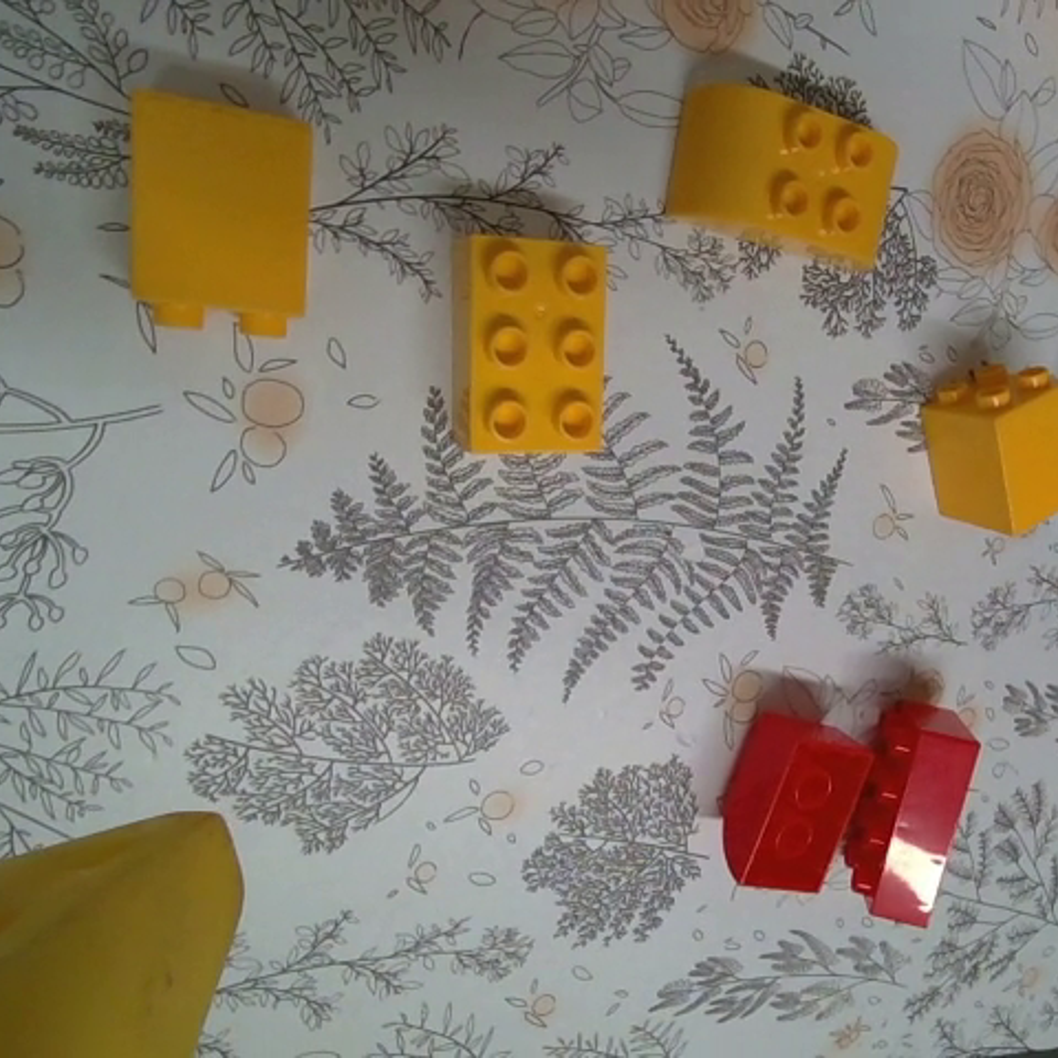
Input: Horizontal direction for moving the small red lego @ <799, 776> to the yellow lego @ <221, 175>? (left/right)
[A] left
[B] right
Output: [A]
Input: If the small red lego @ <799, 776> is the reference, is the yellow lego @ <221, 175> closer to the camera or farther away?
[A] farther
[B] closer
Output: [B]
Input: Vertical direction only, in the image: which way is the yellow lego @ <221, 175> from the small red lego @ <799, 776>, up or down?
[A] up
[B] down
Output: [A]
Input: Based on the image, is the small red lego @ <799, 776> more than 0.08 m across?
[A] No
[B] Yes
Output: [A]
